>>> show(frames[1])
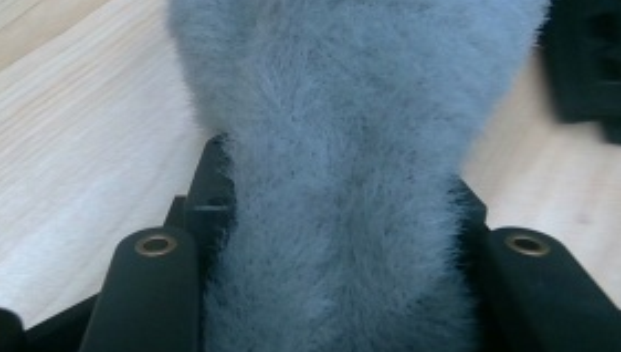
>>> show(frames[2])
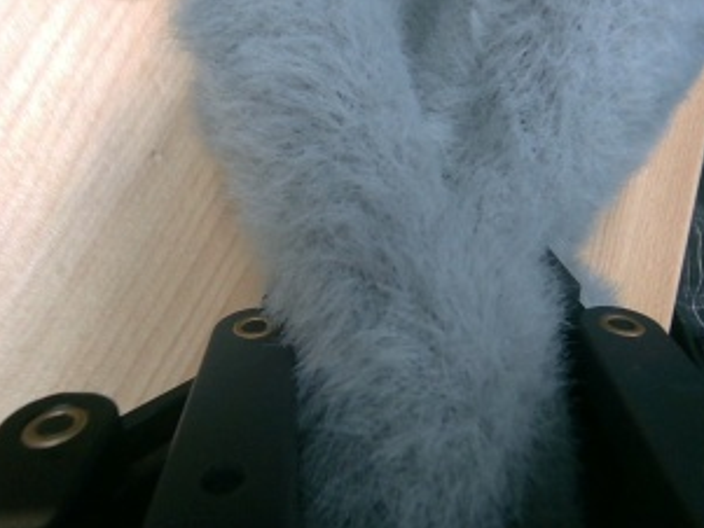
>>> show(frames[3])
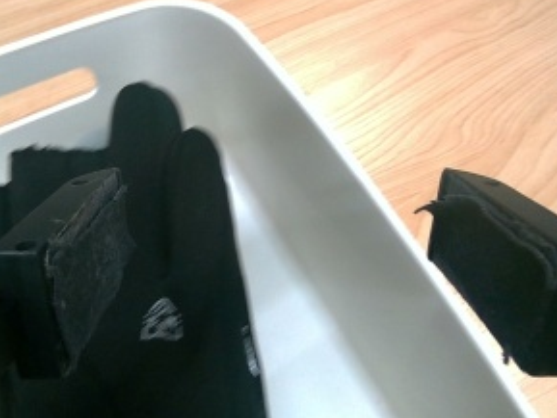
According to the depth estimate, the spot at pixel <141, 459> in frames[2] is seven centimetres from the camera.
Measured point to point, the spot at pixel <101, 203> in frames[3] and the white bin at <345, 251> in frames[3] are thirteen centimetres apart.
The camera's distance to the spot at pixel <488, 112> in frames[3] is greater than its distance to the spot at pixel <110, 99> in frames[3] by ten centimetres.
